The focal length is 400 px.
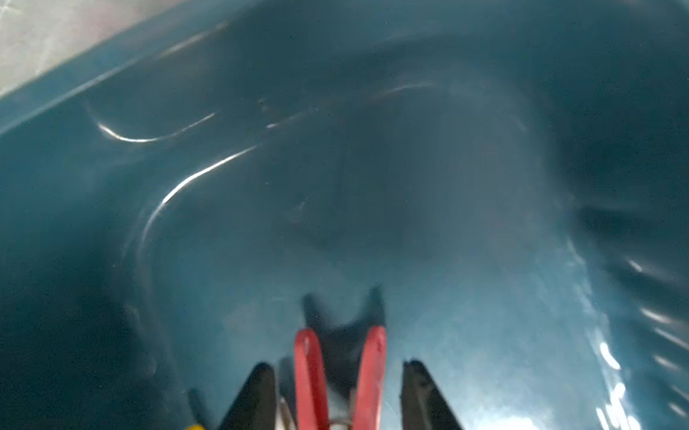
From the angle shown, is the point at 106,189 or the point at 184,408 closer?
the point at 106,189

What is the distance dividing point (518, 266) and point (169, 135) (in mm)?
110

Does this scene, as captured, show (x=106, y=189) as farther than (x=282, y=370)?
No

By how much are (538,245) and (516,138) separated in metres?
0.032

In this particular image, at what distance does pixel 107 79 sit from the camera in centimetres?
6.9

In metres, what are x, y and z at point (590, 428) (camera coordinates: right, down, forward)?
(0.075, 0.060, 0.134)

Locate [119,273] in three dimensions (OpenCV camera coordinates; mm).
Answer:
(-72, 17, 127)

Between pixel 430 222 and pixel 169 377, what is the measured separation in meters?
0.098

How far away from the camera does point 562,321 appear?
13.0 cm

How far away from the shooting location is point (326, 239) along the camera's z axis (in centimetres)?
12.8

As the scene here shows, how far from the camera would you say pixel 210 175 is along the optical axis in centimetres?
12.5

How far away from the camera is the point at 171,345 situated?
135 millimetres

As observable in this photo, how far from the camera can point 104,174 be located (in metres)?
0.105

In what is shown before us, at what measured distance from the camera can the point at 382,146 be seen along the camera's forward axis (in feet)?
0.394

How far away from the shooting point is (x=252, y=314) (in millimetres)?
133

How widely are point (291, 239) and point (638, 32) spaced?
98 millimetres

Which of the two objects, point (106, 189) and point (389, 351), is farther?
point (389, 351)

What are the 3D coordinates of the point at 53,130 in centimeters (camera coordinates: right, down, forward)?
(-5.9, -1.6, 7.6)

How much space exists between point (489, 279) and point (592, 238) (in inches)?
1.24

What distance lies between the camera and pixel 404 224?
0.416ft

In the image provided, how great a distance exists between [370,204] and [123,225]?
0.079m
